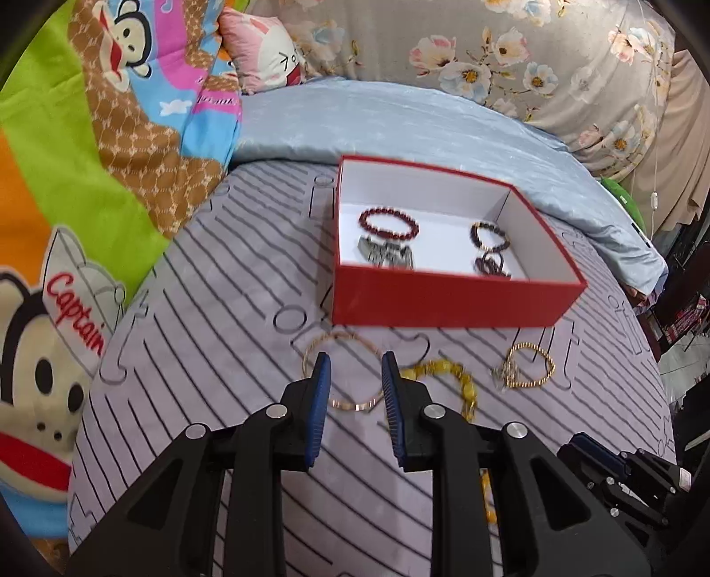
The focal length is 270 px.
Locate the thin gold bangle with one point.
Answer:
[342,377]

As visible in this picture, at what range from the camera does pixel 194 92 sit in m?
0.343

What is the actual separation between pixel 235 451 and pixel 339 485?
0.105 m

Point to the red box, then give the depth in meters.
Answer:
(444, 298), 0.185 meters

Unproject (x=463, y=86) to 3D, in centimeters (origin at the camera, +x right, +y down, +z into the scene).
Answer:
(45.3, -84.4, 84.6)

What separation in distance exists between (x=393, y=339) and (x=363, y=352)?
2.6 centimetres

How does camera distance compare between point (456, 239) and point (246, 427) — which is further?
point (456, 239)

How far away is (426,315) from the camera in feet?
0.664

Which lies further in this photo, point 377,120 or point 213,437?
point 377,120

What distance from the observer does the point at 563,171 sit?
0.612m

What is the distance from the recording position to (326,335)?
20.3cm

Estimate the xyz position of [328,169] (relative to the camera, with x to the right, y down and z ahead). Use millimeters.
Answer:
(-40, -180, 384)

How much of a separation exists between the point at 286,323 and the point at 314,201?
0.177 meters

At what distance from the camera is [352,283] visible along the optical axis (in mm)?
171

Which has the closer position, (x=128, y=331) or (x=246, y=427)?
(x=246, y=427)

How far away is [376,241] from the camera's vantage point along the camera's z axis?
0.281m

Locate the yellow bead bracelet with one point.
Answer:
(469, 390)

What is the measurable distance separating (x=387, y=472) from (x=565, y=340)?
0.224 metres

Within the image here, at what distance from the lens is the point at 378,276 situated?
166 millimetres

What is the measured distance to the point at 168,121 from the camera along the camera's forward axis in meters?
0.288
